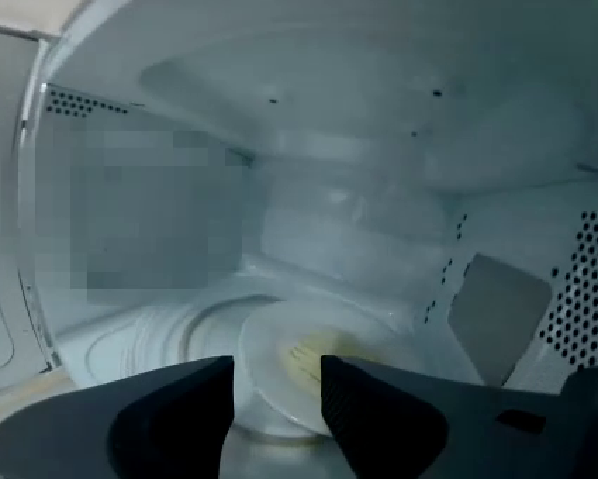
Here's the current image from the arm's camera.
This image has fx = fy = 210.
What's the depth to the surface at x=135, y=227? Report lengths in mm. No need to be exact.
=> ~139 millimeters
Which one is less deep in the scene, the surface at x=307, y=250 or the surface at x=99, y=286?
=> the surface at x=99, y=286
Of the two, the surface at x=123, y=214 and the surface at x=163, y=264, which is closest to the camera?
=> the surface at x=123, y=214
How far apart are the surface at x=135, y=227 and the surface at x=96, y=316 in real space, point to point? Report lengths in mm. No need to be exact.
=> ~74 millimeters
